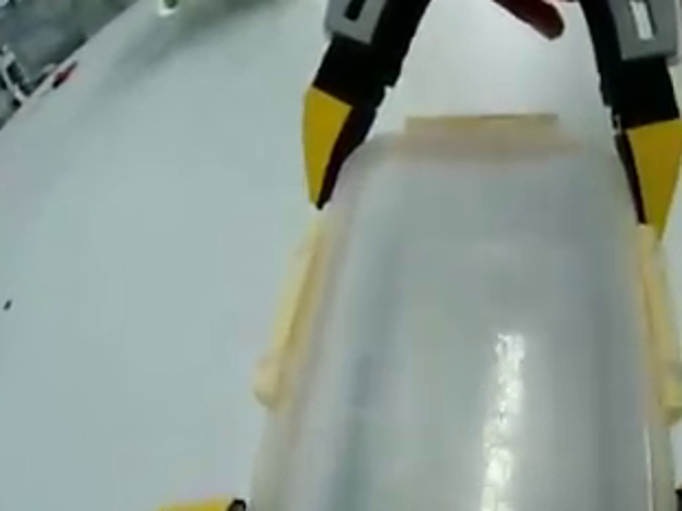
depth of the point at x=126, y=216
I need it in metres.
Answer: ~0.358 m
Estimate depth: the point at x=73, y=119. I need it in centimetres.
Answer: ~59.2 cm
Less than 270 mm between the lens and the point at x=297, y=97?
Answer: no
